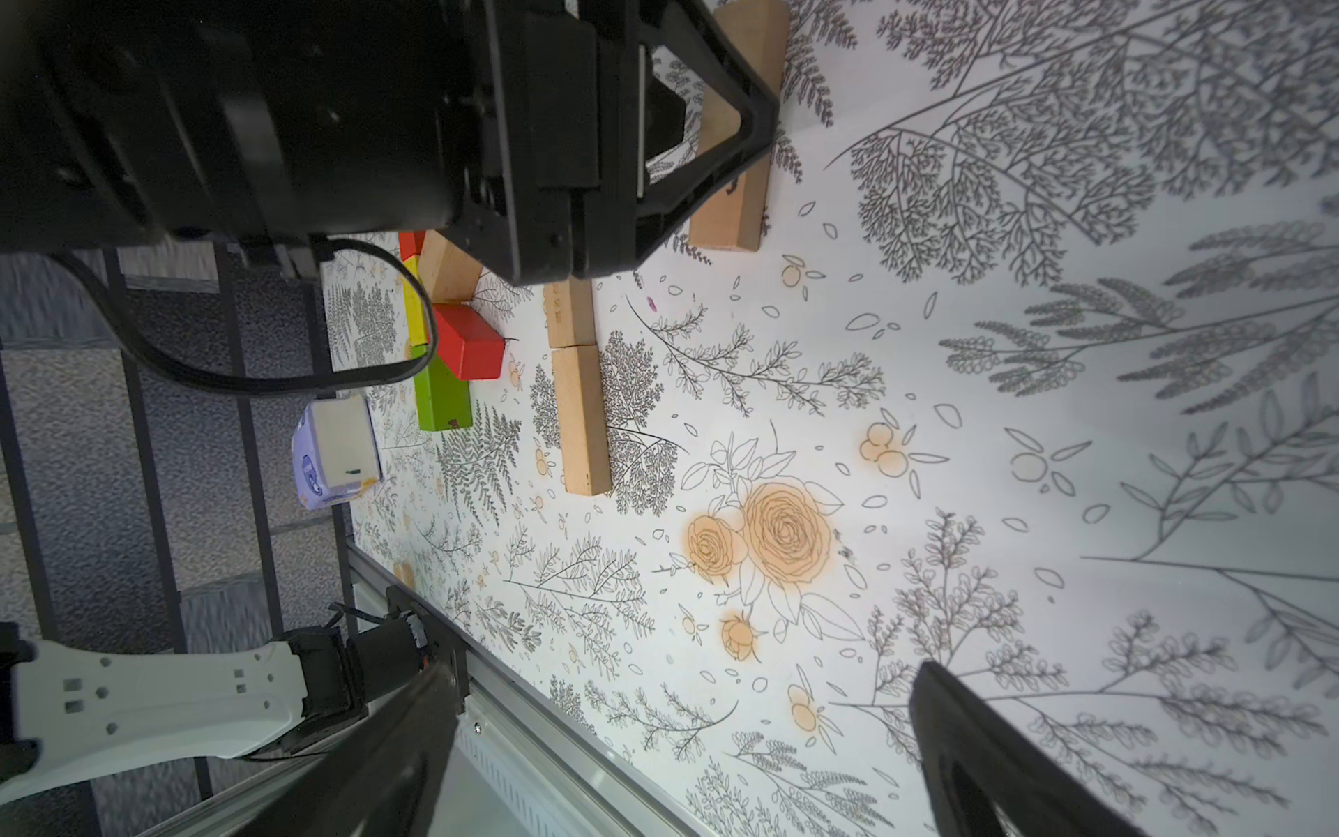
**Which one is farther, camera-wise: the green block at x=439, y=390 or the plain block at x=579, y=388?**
the green block

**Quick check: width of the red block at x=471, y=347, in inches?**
~1.7 inches

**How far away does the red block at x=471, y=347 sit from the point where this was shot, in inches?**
~12.1 inches

